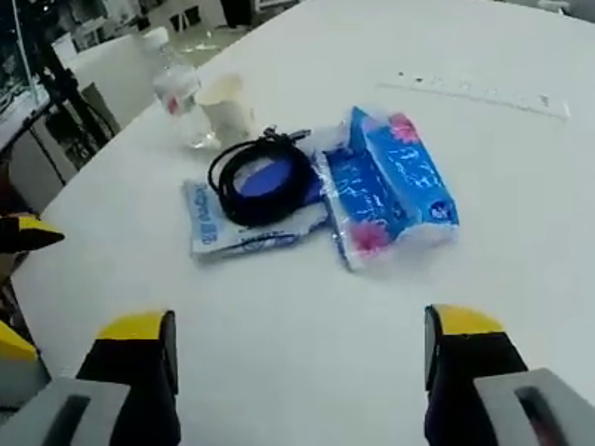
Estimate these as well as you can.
Operator: Is the brighter blue tissue pack located at column 387, row 196 more than 40 millimetres in width? Answer yes or no.
Robot: yes
Operator: What's the depth of the brighter blue tissue pack located at column 387, row 196 in this frame, in millimetres? Digits only.
Robot: 239
